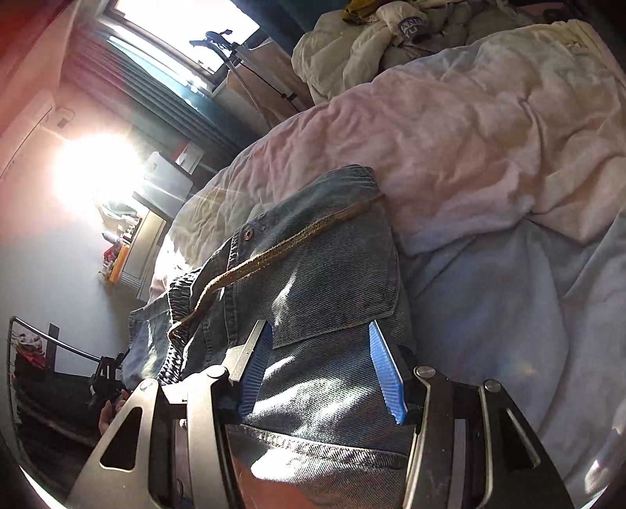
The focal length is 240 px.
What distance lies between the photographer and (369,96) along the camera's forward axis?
272 millimetres

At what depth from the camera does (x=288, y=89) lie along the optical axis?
945 mm

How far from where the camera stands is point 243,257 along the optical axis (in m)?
0.199

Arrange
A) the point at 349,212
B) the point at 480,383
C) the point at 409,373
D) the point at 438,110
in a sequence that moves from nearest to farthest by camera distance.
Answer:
the point at 409,373, the point at 480,383, the point at 349,212, the point at 438,110

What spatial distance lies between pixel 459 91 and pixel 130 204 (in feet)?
6.244

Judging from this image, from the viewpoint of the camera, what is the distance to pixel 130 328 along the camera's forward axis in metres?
0.481

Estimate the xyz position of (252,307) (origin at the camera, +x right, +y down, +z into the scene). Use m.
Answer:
(-0.051, 0.033, 0.177)

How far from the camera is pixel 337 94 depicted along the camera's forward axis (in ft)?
2.187

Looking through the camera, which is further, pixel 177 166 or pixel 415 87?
pixel 177 166

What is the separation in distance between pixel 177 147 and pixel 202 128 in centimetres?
34.9

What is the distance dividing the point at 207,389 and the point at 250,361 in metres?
0.024

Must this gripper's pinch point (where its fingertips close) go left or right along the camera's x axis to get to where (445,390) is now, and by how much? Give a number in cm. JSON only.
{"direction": "right", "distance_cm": 4.2}

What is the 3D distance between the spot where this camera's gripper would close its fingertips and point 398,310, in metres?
0.046

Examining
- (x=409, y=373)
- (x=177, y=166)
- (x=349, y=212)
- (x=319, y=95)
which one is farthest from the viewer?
(x=177, y=166)

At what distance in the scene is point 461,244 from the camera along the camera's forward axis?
0.473ft

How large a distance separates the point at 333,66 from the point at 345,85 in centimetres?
10.5

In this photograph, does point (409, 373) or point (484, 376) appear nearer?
point (409, 373)

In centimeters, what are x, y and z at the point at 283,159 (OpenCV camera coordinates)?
(-5.3, -16.0, 34.3)

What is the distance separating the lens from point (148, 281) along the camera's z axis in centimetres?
110.0

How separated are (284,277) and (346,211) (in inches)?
2.51

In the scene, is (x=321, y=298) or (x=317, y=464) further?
(x=321, y=298)

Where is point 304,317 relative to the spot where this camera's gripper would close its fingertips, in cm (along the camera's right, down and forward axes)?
(-1.0, -0.3, 1.6)

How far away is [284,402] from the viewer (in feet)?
0.412

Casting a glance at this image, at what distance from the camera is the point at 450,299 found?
0.449 feet

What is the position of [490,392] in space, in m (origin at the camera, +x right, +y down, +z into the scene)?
(0.060, 0.045, 0.059)

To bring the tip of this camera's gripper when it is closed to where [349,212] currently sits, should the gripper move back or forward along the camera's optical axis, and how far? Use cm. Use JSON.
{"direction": "forward", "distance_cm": 3.3}

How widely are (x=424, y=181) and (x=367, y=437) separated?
194mm
